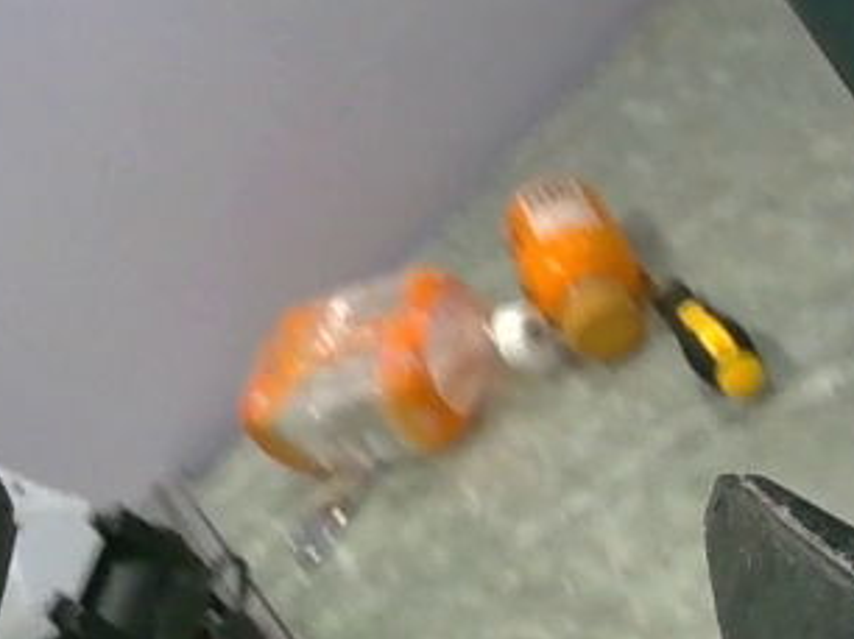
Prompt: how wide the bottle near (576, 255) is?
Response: 6.4cm.

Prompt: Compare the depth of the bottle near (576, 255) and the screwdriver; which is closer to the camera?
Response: The screwdriver.

